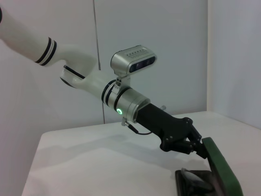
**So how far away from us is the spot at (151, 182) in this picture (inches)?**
18.4 inches.

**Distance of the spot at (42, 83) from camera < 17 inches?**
no

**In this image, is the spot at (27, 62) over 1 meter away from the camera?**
no

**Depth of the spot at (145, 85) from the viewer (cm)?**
86.4 centimeters.

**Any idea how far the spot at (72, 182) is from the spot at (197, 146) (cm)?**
Approximately 24.5 centimeters.

